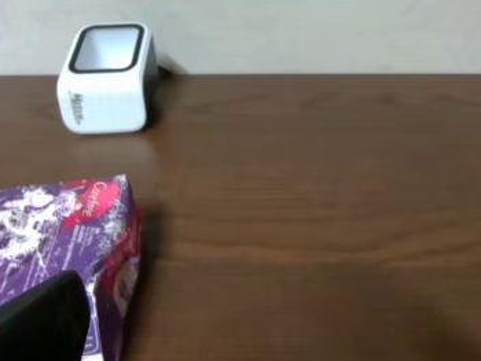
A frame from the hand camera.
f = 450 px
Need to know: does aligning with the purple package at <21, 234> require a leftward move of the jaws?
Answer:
Yep
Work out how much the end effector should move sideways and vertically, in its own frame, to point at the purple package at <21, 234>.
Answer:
It's 17.2 centimetres left and 9.2 centimetres down in the gripper's frame.
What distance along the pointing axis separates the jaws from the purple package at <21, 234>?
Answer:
About 14.9 centimetres along the axis.
